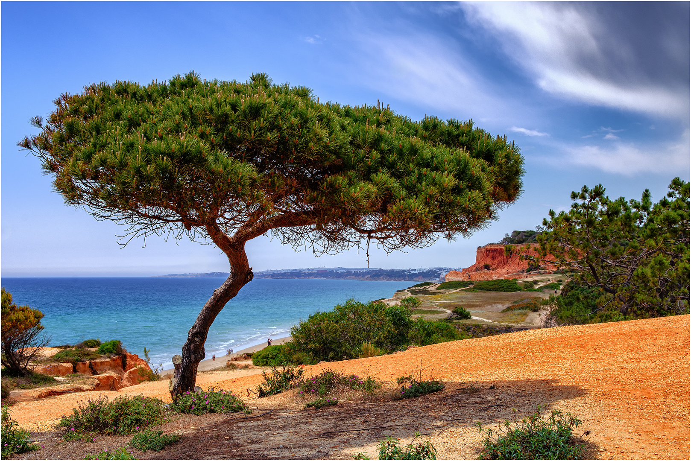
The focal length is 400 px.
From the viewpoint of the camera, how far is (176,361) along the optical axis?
24.6ft

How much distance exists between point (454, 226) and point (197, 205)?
11.9 feet

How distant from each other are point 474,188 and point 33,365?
18264 millimetres

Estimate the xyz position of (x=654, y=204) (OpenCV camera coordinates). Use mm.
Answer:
(9223, -770, 11859)

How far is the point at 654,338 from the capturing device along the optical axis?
27.8ft

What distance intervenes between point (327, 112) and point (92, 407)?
5686 millimetres

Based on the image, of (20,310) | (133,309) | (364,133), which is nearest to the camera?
(364,133)

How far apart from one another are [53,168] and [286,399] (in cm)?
561

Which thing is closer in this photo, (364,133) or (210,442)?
(210,442)

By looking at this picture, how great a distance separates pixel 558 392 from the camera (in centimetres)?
601

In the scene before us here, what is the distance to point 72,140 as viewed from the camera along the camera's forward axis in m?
6.06

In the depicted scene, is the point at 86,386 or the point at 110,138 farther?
the point at 86,386

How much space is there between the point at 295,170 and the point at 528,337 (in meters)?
8.67

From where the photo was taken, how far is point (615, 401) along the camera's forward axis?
5.43m

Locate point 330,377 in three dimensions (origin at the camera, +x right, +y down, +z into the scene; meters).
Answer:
(-0.29, 2.88, 7.80)

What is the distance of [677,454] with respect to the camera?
372 centimetres

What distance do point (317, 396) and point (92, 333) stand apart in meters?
49.5

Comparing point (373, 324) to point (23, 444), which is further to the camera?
point (373, 324)

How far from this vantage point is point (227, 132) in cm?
535

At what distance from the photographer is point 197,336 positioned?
285 inches

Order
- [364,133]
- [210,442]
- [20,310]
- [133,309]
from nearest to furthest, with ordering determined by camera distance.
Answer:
[210,442] → [364,133] → [20,310] → [133,309]

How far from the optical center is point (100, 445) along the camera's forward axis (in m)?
5.23

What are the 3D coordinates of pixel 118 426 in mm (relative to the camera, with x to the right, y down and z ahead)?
(-3358, 2891, 5875)
